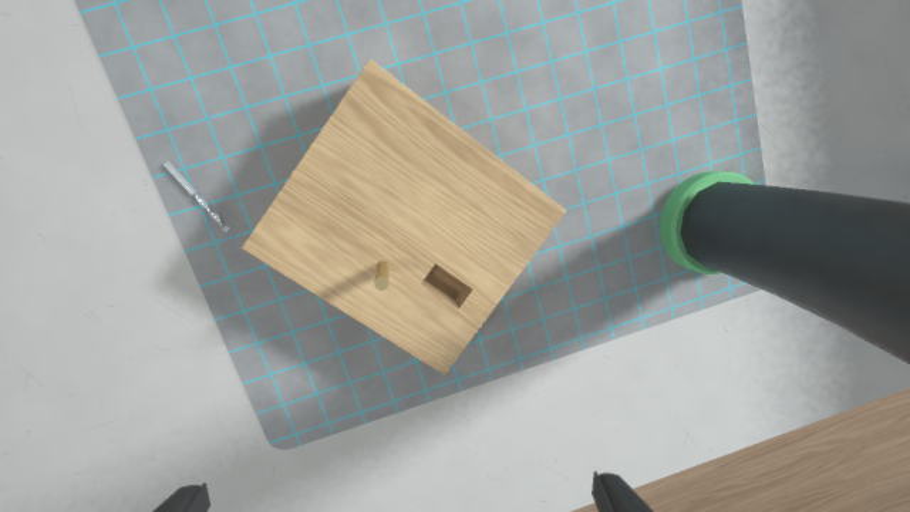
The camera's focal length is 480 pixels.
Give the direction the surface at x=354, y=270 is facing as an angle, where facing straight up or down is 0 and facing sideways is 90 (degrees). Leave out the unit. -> 0
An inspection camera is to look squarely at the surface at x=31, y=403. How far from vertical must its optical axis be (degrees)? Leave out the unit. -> 0
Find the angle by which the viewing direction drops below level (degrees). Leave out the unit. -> 76
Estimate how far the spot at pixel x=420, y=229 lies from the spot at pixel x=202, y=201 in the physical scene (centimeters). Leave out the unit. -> 18
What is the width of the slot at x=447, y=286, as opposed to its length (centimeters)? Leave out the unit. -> 2
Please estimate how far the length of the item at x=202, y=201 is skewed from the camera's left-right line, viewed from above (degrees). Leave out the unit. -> 53
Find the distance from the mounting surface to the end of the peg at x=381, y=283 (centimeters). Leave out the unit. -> 5
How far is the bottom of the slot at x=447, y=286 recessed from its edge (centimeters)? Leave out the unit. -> 2
